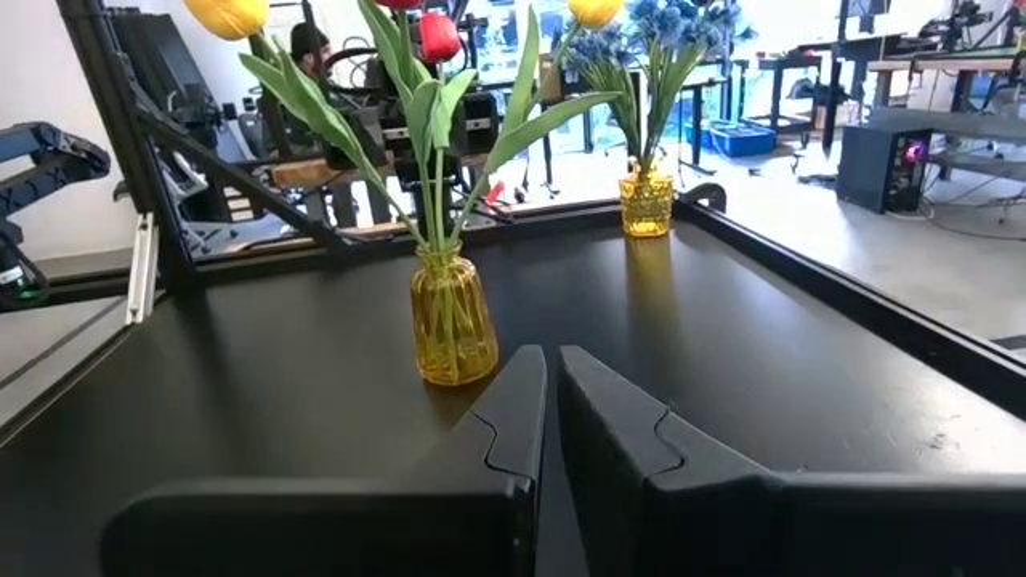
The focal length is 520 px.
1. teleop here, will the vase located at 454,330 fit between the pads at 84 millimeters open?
Yes
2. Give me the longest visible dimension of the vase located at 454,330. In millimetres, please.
About 107 millimeters
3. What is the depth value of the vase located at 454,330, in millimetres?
About 395 millimeters
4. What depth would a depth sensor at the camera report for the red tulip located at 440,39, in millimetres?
About 441 millimeters
